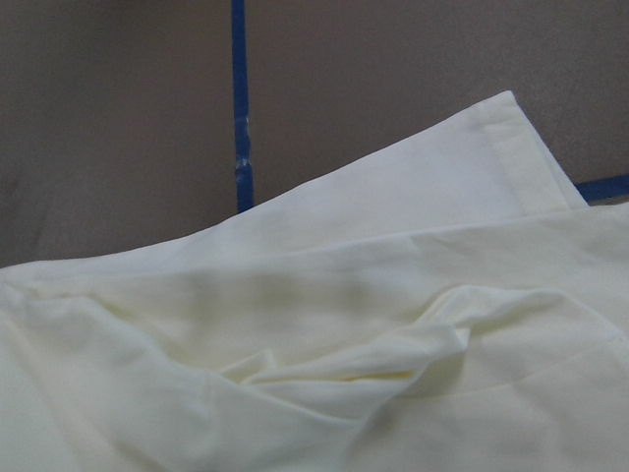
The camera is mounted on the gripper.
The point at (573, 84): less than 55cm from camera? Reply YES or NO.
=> YES
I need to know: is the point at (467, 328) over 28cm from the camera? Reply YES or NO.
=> NO
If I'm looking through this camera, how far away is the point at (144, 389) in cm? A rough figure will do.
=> 21
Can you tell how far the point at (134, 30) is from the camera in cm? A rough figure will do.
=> 35
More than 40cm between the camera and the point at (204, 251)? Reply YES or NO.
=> NO
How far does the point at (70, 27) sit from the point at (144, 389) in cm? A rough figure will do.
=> 32
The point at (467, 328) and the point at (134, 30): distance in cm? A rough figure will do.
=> 33
